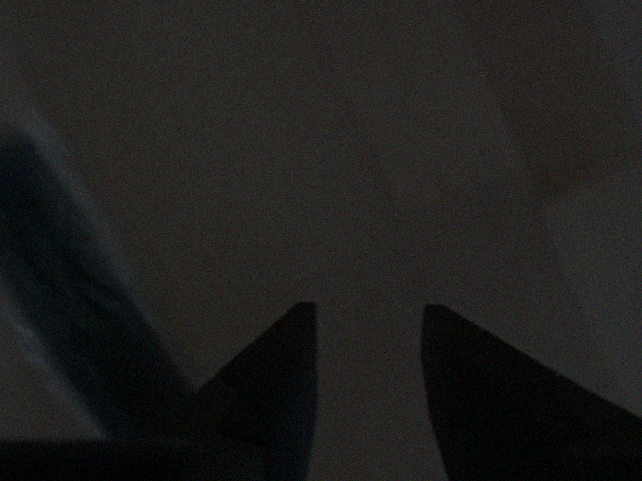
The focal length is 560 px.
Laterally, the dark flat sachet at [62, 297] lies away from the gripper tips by 91 millimetres left.
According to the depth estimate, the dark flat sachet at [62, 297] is 170 millimetres from the camera.
